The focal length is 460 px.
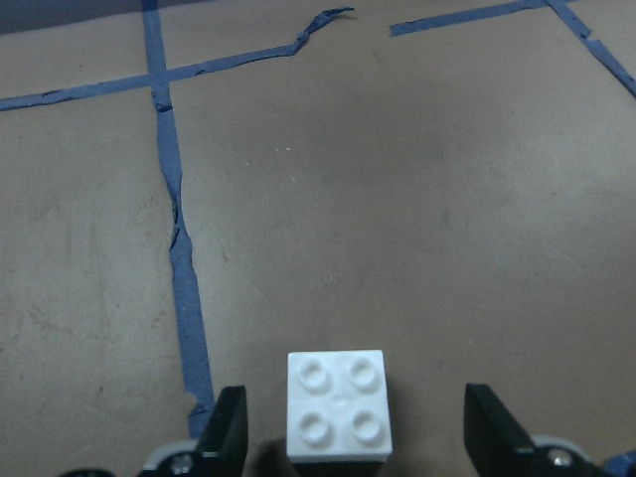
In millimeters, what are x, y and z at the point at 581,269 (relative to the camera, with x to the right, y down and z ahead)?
(106, 14, 188)

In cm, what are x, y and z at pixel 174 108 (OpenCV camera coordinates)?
(-7.9, -6.7, 24.3)

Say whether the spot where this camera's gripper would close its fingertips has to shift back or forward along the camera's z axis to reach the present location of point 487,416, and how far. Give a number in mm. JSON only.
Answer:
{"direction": "back", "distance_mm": 41}

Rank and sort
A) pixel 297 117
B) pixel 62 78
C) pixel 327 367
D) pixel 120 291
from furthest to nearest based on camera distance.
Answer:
pixel 62 78
pixel 297 117
pixel 120 291
pixel 327 367

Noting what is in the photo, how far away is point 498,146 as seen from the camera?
22.3 cm

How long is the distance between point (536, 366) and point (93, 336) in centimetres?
16.8

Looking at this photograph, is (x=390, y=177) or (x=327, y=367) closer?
(x=327, y=367)

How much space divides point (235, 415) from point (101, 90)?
206 mm

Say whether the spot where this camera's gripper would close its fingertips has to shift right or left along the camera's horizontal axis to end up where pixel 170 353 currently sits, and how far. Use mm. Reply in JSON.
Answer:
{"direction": "left", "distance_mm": 69}

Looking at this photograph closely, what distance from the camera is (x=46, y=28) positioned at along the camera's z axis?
0.930 ft

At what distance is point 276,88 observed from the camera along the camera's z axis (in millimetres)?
248

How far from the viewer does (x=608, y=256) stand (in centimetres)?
19.0

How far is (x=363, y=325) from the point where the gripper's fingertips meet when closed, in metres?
0.031

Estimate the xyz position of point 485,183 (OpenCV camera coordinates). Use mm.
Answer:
(74, -24, 212)

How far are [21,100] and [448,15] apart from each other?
0.250 meters

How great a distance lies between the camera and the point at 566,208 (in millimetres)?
203

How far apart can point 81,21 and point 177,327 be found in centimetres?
22.1

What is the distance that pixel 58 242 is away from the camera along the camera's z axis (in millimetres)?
202

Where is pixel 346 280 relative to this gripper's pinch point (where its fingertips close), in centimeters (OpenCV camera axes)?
(-0.2, -4.1, 2.9)

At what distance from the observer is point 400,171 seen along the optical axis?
8.53 inches

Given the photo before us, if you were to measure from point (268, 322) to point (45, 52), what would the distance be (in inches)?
8.76

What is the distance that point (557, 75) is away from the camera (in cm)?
24.8

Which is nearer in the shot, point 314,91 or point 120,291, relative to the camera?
point 120,291

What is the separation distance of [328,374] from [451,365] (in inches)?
1.99

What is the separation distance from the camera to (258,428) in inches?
4.86

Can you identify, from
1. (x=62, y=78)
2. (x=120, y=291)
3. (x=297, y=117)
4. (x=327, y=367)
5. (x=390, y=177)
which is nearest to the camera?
(x=327, y=367)
